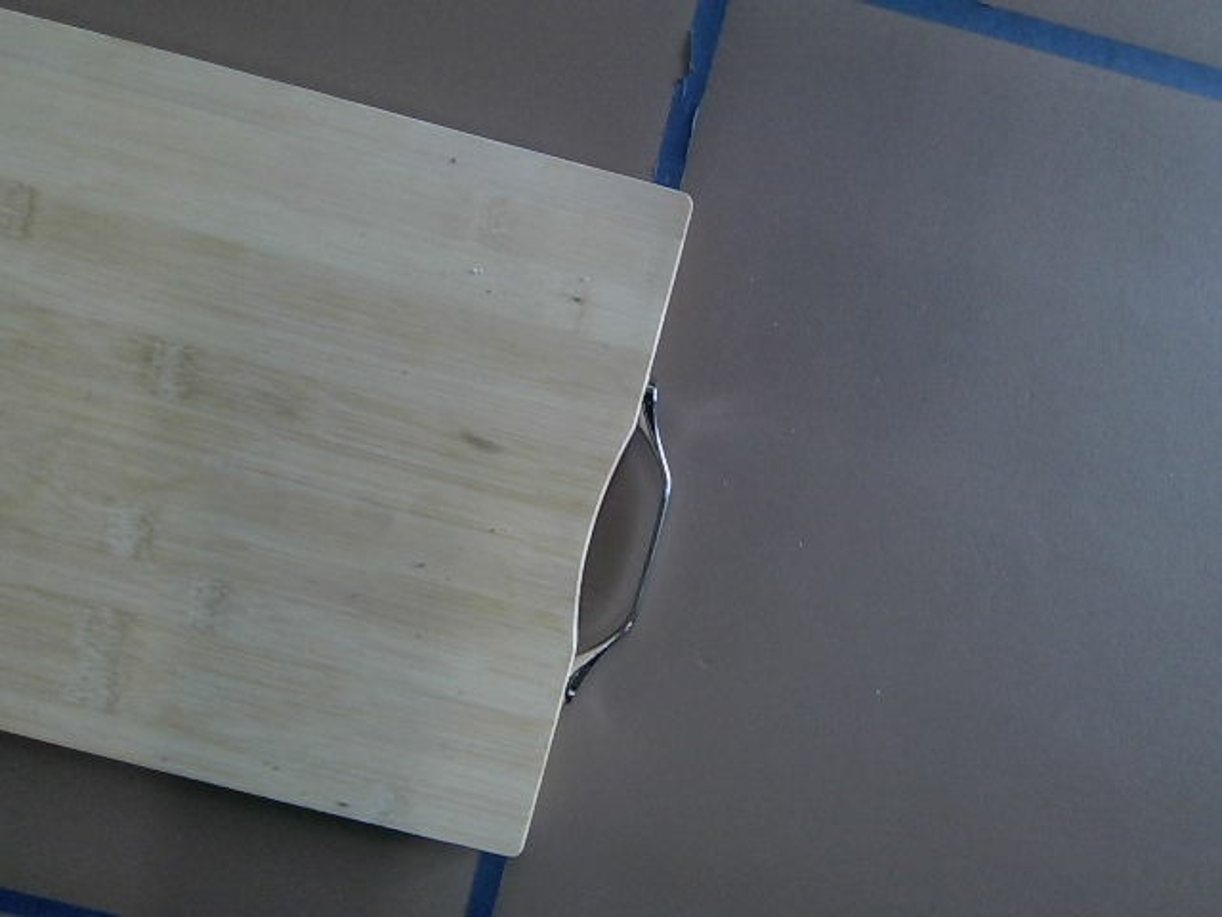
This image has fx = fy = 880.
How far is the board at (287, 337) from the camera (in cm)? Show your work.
Physical size ≈ 24.0 cm
Endpoints: (174, 772), (348, 104)
Size in pixels = √((348 − 174)² + (772 − 104)²) = 690 px
Depth = focal length × physical size ÷ size in pixels = 880 × 24.0 ÷ 690 = 30.6 cm
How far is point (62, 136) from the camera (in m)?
0.29
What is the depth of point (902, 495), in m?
0.32
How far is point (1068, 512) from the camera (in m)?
0.32
